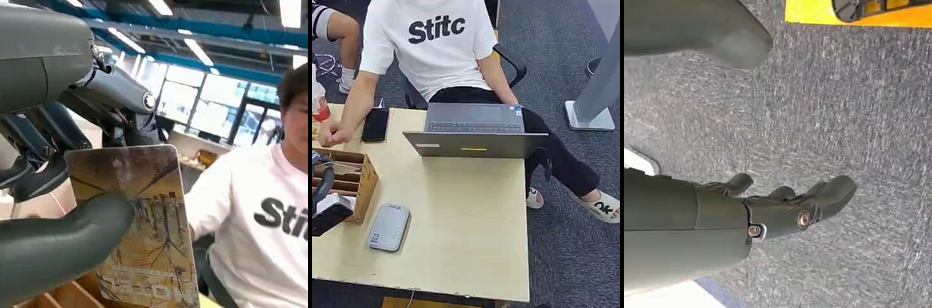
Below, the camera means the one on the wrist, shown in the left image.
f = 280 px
depth at the spot at pixel [210, 219]	721 mm
camera depth of the spot at pixel [196, 231]	704 mm
spatial distance the spot at pixel [286, 155] to the spot at pixel [196, 231]	317 mm
the spot at pixel [299, 153] z-depth	737 mm
the spot at pixel [286, 155] z distance from camera	773 mm
estimated 3D distance, the spot at pixel [299, 153] to the spot at pixel [211, 274]	403 mm
the spot at pixel [211, 274] range from camera	801 mm
